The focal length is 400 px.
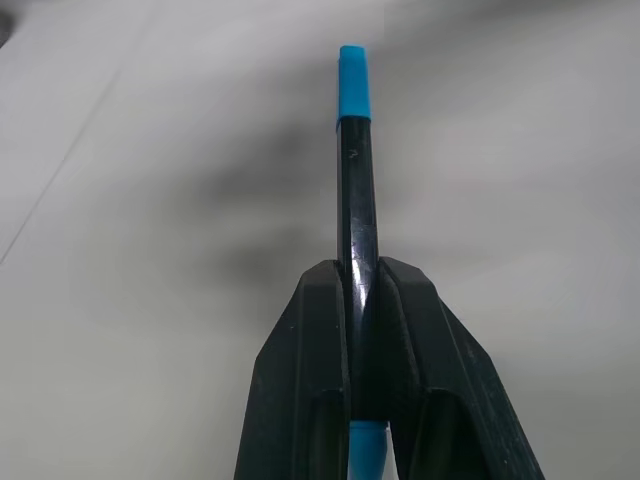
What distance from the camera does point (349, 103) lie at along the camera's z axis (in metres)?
0.110

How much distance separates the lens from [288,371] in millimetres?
62

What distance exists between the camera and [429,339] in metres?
0.065

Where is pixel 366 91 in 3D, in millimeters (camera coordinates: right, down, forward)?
(13, -43, 113)

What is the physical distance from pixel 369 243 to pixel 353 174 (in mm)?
20

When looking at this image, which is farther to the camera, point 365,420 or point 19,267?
point 19,267

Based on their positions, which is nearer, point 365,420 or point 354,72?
point 365,420

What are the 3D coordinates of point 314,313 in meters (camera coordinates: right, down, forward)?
(-0.001, 0.013, 0.070)

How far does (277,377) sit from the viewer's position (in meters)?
0.062

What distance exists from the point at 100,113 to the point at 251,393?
0.979 feet

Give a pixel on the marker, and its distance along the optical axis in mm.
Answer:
(354, 200), 98 mm

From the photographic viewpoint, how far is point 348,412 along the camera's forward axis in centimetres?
6.0

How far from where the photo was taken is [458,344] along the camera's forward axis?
0.066 metres

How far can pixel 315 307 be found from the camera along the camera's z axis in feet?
0.235

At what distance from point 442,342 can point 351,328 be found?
0.022m

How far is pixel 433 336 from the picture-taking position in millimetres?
65

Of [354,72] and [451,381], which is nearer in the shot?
[451,381]

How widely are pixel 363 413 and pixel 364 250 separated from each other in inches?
1.39
